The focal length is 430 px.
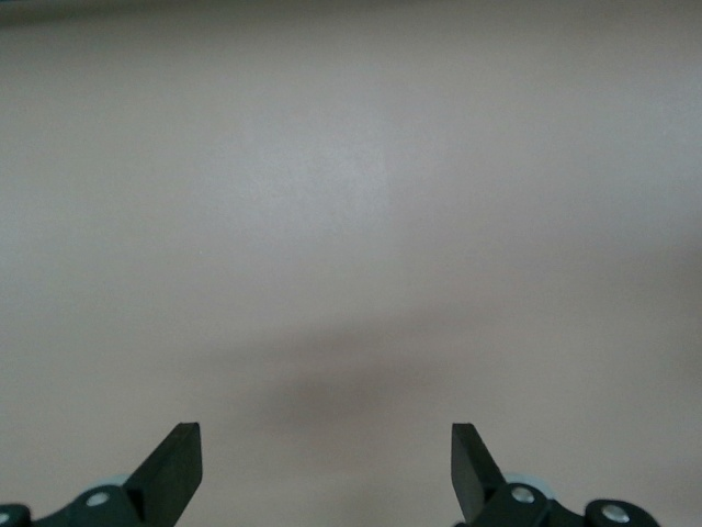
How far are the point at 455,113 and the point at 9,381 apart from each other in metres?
0.72

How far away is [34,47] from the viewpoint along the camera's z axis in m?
0.55

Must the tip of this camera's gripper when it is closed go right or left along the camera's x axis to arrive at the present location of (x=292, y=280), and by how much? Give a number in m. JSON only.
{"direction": "left", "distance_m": 0.077}

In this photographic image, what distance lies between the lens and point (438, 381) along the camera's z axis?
0.62 m

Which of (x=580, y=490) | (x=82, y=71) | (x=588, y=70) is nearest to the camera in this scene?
(x=82, y=71)

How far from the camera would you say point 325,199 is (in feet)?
1.94

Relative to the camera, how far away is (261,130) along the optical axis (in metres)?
0.58

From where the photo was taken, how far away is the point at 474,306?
0.61 m

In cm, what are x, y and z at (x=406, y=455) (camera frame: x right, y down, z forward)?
(7.7, 27.6, 62.6)

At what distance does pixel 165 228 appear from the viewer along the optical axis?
58.2 centimetres

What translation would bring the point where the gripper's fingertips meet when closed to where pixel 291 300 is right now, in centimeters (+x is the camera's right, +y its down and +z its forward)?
(-7.8, -1.7, 43.4)

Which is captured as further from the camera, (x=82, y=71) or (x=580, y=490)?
(x=580, y=490)

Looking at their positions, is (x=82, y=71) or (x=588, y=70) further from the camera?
(x=588, y=70)

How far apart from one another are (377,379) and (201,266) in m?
0.30

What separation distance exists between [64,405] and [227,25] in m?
0.57

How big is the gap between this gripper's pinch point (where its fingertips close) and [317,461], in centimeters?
50.7

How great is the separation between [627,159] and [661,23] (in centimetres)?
19.3

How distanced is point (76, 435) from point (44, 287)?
0.702 ft

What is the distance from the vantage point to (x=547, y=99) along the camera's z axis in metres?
0.60

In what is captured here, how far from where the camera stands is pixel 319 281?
599 millimetres

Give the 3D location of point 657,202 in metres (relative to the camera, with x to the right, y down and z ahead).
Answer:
(0.444, -0.096, 0.617)

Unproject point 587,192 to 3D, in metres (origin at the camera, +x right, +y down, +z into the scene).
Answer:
(0.336, -0.109, 0.610)

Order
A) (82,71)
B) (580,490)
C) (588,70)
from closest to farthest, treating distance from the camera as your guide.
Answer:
(82,71) → (588,70) → (580,490)

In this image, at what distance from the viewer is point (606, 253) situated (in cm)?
61.9

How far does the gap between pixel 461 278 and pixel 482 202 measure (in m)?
0.11

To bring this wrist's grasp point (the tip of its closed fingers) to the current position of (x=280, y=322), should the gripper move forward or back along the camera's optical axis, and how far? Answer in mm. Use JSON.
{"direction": "forward", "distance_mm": 436}

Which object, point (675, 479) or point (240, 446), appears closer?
point (240, 446)
